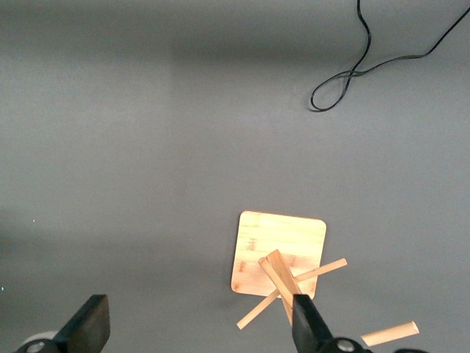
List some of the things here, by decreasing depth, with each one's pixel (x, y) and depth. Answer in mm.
square wooden board: [300, 241]; 580 mm
wooden stick: [276, 260]; 547 mm
wooden stick: [341, 262]; 496 mm
wooden stick: [286, 295]; 361 mm
wooden stick: [400, 331]; 260 mm

